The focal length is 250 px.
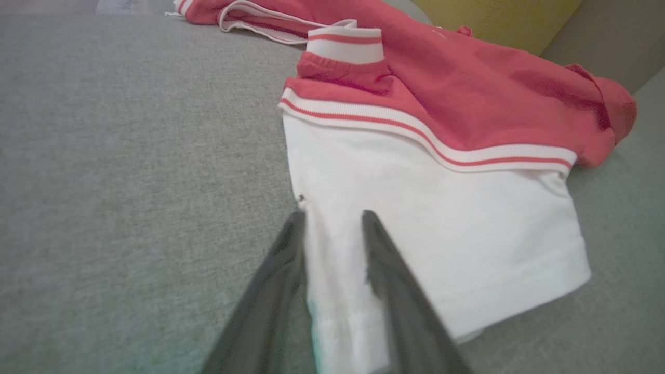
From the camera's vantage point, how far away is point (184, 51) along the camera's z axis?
0.539 ft

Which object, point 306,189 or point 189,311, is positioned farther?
point 306,189

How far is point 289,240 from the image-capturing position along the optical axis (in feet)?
0.284

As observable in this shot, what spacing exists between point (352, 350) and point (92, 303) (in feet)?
0.261

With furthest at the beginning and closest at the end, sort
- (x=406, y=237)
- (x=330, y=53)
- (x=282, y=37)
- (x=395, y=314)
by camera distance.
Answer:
(x=282, y=37) > (x=330, y=53) > (x=406, y=237) > (x=395, y=314)

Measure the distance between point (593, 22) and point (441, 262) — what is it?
2.908ft

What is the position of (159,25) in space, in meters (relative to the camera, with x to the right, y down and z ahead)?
(-0.133, -0.133, 0.188)

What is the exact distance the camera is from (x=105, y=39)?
157 mm

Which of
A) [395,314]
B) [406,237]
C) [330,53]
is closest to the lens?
[395,314]

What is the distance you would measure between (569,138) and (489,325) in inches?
4.13

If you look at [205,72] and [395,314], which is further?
[205,72]

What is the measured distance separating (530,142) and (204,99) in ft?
0.554

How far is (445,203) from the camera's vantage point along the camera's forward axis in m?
0.117

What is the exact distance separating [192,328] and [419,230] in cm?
8.9

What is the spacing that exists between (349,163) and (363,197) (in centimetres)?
1.9

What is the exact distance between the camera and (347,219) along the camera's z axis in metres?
0.103

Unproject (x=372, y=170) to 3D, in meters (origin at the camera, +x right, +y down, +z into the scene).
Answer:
(0.018, -0.013, 0.119)

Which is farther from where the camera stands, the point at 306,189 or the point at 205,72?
the point at 205,72

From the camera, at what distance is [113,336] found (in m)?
0.069

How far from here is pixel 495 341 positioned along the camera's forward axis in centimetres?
9.9

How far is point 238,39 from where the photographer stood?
19.7 centimetres

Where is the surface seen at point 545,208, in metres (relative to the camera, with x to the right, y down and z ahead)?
(0.095, 0.004, 0.111)

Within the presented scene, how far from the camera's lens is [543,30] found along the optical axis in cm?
59.4
